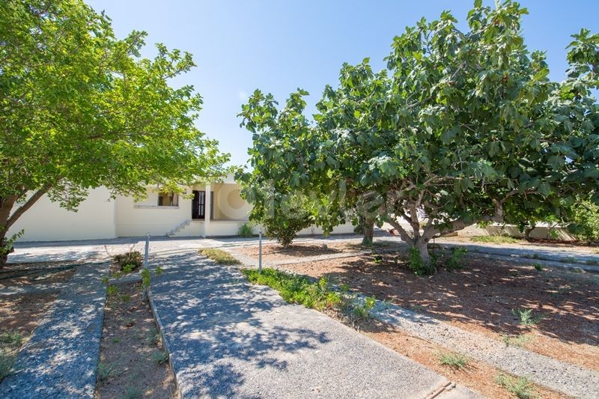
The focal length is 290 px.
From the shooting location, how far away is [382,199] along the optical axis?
21.1 feet

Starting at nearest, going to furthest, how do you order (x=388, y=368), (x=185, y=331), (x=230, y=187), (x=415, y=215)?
(x=388, y=368) < (x=185, y=331) < (x=415, y=215) < (x=230, y=187)

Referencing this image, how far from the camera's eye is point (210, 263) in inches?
342

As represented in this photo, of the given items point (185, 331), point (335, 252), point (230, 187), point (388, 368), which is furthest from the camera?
point (230, 187)

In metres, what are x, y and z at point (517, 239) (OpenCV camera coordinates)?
(12.42, 2.27, 16.62)

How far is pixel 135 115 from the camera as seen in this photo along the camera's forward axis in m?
5.87

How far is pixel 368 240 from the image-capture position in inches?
516

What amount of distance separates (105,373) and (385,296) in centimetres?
429

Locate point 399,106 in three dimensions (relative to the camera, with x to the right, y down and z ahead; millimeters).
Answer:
(1694, -1573, 4934)

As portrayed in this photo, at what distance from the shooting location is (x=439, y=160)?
5062 mm

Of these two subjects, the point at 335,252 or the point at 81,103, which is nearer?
the point at 81,103

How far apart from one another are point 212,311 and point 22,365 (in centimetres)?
215

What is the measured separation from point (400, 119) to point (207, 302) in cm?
438

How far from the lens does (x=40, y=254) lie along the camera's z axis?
10352 millimetres

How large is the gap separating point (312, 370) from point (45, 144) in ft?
17.2

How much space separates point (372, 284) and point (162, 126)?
555 cm

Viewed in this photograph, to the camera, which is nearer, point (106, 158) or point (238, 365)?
point (238, 365)

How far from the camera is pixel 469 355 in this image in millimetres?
3127

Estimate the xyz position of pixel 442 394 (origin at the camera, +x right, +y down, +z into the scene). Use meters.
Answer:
(1.18, 1.61, 2.41)

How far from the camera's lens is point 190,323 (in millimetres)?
4039

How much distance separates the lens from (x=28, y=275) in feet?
23.2

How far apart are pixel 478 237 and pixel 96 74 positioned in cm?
1848

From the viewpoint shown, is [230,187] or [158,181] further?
[230,187]
